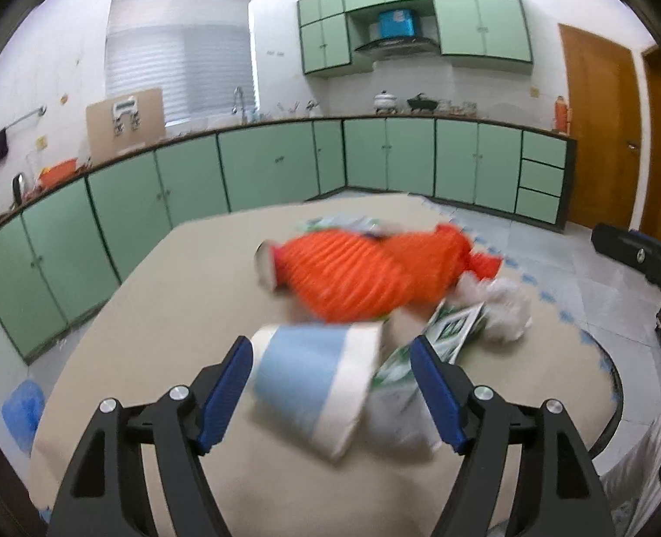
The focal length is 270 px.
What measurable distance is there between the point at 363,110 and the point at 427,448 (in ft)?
10.605

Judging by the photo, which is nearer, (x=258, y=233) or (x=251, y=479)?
(x=251, y=479)

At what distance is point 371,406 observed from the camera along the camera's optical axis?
0.439 ft

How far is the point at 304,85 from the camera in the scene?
250.2 centimetres

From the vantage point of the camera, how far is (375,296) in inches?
7.06

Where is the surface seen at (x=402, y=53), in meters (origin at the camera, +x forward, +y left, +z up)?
(2.003, -0.719, 2.196)

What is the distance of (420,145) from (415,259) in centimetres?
219.0

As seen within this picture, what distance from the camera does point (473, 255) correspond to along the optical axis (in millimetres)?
256

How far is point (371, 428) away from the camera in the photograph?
0.133 m

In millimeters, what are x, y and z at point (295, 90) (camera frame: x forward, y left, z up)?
(2437, 386, 1938)

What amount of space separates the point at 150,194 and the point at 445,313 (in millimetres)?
1600

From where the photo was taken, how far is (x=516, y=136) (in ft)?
4.859

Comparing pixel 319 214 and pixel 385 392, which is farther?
pixel 319 214

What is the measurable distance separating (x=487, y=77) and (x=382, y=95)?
1.094 metres

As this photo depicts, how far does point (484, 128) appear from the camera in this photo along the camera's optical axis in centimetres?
161.6

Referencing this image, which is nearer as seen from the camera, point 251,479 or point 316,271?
point 251,479

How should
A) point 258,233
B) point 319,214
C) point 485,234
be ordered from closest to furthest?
point 258,233 → point 319,214 → point 485,234

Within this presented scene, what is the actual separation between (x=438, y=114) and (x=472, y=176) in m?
0.629

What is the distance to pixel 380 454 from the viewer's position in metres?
0.133

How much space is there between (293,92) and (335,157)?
3.069 ft

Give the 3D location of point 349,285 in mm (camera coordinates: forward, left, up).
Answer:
(181, -13, -11)

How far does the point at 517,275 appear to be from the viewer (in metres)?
0.269

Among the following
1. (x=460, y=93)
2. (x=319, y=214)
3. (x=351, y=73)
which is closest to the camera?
(x=319, y=214)
